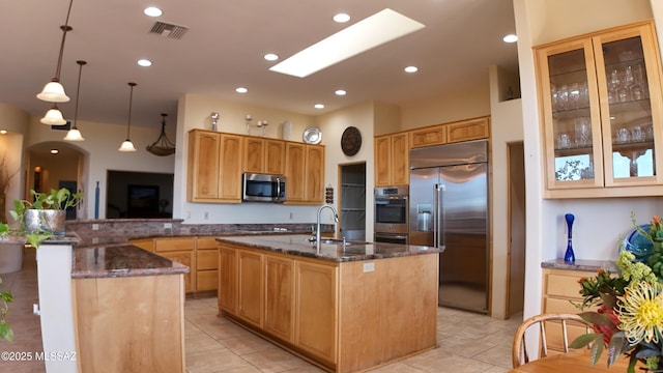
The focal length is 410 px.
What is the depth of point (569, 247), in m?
3.025
